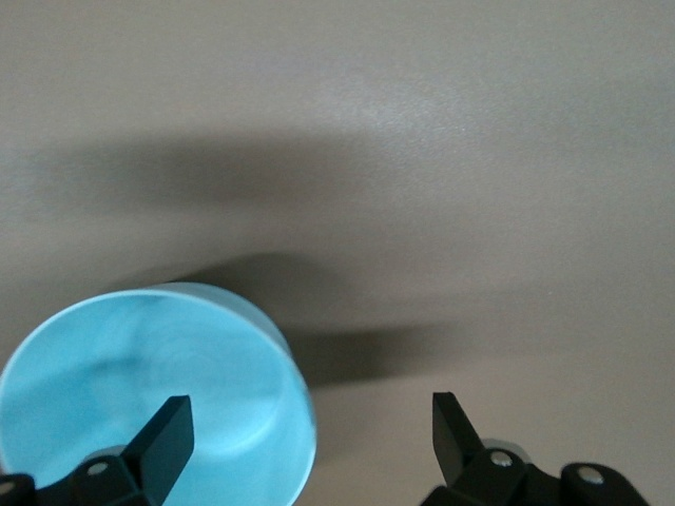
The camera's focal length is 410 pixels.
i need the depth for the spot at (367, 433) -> 21.4 cm.
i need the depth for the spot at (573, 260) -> 19.8 cm.
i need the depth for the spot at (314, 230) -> 18.8 cm.
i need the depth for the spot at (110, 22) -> 16.4 cm.
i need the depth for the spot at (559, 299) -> 20.3 cm.
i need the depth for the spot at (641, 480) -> 23.1 cm.
